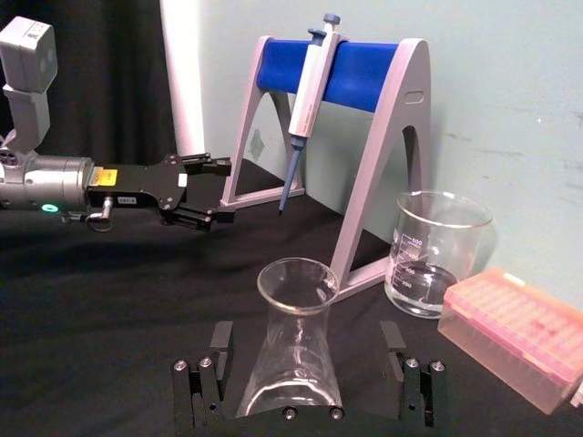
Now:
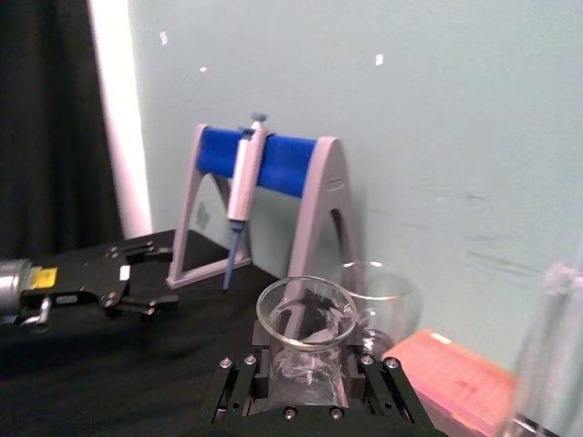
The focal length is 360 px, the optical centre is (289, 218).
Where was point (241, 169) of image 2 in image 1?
[308, 79]
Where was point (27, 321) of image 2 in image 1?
[92, 216]
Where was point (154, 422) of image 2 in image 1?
[207, 326]
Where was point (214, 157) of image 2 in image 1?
[276, 71]
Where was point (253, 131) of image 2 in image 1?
[324, 34]
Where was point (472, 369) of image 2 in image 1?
[550, 312]
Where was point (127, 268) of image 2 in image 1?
[184, 176]
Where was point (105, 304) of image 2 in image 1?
[163, 207]
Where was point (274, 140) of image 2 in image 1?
[346, 47]
